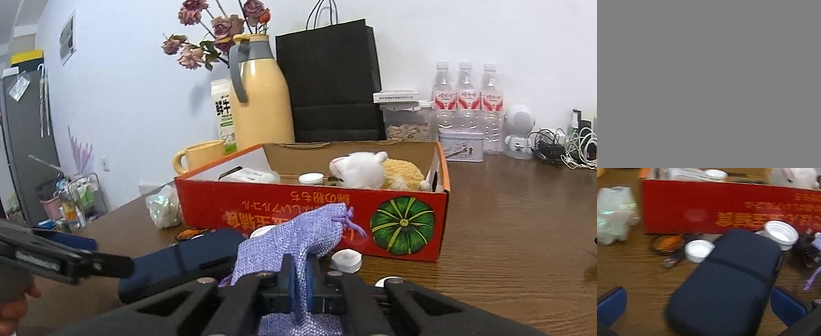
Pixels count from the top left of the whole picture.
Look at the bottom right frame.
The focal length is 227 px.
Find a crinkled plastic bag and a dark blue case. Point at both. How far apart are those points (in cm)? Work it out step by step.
Crinkled plastic bag: at (610, 218), depth ≈ 22.6 cm
Dark blue case: at (727, 288), depth ≈ 18.0 cm
Offset across the image ≈ 13.1 cm
Depth offset = 22.6 − 18.0 = 4.6 cm
Distance = √(offset across the image² + depth offset²) = √(13.1² + 4.6²) = 13.9 cm
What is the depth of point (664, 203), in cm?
24.9
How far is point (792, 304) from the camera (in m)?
0.109
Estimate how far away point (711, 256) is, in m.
0.214
